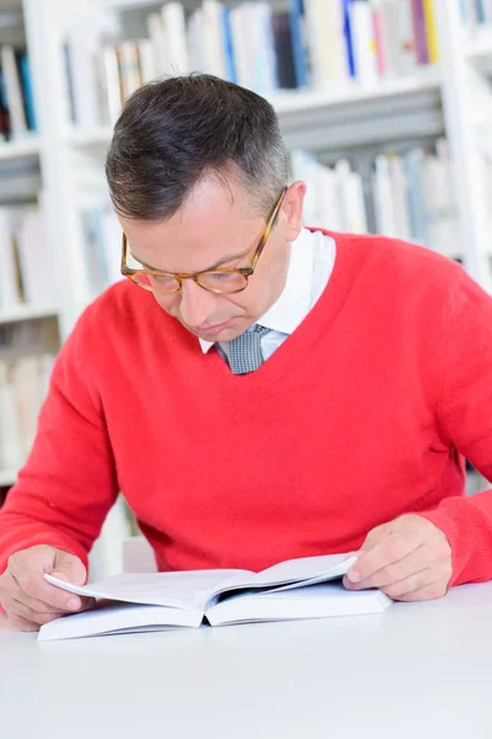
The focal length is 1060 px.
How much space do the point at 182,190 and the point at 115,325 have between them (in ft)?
1.36

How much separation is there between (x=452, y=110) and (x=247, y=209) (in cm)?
133

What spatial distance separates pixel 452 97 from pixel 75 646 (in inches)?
65.4

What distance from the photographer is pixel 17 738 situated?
0.75 m

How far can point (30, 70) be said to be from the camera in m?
2.55

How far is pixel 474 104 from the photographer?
2.40 metres

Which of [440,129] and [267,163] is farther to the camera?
[440,129]

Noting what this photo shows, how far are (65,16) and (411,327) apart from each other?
5.27ft

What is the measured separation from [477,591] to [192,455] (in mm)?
436

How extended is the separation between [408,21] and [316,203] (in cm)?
45

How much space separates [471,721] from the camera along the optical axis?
26.5 inches

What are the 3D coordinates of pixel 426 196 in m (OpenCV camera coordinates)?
(0.41, -0.39, 2.40)

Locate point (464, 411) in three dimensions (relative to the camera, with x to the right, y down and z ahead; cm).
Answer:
(26, 5, 124)

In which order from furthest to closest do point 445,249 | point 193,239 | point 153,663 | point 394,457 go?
1. point 445,249
2. point 394,457
3. point 193,239
4. point 153,663

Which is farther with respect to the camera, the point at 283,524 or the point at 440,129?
the point at 440,129

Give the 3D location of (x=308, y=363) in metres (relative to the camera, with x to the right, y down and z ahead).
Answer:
(0.08, -0.01, 1.32)

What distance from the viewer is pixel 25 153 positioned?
254 cm

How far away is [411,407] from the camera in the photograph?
1.28 meters

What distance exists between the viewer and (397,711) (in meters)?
0.71

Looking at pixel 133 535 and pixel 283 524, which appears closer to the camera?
pixel 283 524

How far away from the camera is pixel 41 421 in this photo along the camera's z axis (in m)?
1.44

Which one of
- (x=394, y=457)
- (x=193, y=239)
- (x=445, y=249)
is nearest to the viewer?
(x=193, y=239)

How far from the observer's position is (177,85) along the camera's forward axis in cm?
112
